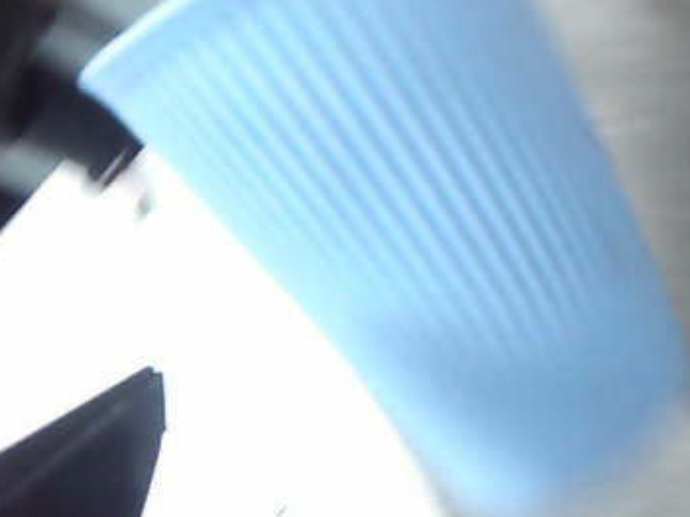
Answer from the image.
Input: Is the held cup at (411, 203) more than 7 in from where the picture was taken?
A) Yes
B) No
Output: B
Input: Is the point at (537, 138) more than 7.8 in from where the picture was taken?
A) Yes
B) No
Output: B
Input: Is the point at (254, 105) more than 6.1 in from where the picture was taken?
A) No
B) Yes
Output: A
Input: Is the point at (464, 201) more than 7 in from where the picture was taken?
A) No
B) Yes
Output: A
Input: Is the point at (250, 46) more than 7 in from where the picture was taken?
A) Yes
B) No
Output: B
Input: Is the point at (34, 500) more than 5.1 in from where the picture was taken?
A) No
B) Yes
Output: A
